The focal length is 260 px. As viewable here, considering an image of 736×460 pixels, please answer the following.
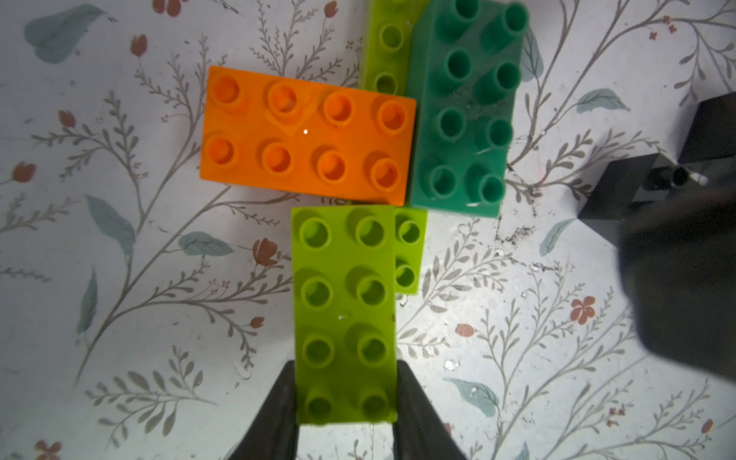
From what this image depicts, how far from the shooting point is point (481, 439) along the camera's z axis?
0.419 ft

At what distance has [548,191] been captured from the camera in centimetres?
12.0

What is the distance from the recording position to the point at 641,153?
122mm

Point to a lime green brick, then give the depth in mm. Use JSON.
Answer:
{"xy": [345, 314], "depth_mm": 75}

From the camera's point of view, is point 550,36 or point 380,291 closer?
point 380,291

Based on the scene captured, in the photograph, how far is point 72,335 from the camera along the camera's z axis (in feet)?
0.367

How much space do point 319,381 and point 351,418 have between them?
1.3 centimetres

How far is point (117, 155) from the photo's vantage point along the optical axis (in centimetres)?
10.8

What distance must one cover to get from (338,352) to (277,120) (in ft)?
0.225

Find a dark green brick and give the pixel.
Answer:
(466, 107)

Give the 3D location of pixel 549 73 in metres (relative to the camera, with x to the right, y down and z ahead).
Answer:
(0.091, -0.065, 0.117)

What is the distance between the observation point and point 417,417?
0.066 meters

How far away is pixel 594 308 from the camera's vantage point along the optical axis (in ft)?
0.416

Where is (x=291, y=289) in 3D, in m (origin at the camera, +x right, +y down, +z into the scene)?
(-0.026, 0.026, 0.116)

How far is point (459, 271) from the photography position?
0.121 metres

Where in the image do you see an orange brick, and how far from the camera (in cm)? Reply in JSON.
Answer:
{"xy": [306, 131], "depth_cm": 8.2}

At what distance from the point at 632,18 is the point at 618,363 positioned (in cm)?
15.4

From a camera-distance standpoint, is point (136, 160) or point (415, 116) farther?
point (136, 160)

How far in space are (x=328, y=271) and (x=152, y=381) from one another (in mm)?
105
